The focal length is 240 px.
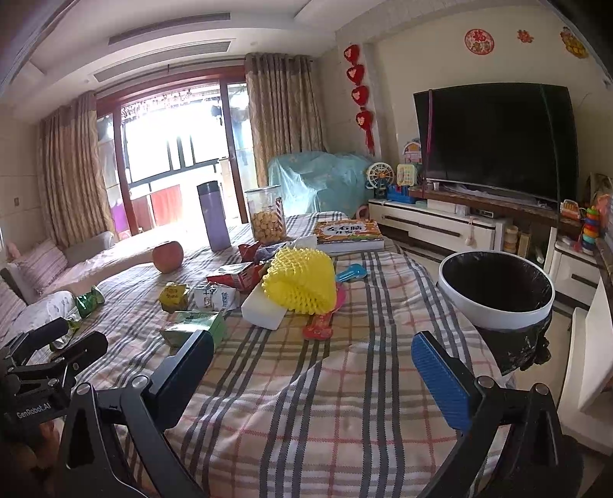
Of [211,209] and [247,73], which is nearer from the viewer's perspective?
[211,209]

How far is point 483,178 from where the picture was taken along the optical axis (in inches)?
46.21

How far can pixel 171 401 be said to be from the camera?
0.059 meters

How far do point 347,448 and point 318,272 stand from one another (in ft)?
0.623

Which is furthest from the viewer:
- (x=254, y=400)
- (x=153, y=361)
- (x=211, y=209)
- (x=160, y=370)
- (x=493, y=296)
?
(x=211, y=209)

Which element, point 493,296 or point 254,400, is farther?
point 493,296

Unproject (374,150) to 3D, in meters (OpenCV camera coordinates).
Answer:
(0.653, -0.965, 2.096)

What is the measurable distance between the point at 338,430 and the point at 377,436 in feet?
0.106

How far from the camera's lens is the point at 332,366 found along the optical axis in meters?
0.213

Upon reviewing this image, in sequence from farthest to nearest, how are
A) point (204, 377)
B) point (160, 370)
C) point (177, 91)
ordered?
point (177, 91) → point (204, 377) → point (160, 370)

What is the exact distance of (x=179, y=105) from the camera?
254.5 centimetres

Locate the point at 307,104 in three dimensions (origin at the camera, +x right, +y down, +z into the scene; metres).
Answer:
(0.001, -1.806, 2.562)

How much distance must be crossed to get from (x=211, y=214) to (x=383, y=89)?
2143 mm

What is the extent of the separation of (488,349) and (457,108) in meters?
1.630

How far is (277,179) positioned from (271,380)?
237.6cm

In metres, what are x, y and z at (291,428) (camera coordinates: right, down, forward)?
(-0.014, 0.146, 0.153)

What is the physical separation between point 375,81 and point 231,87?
1712 millimetres

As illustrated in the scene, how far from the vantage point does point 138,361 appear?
0.237m

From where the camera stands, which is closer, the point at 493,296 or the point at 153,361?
the point at 153,361

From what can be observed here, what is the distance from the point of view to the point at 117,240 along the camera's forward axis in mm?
1912

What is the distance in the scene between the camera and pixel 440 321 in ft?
0.784

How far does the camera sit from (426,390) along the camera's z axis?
163 millimetres

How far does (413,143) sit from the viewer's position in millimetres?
1736
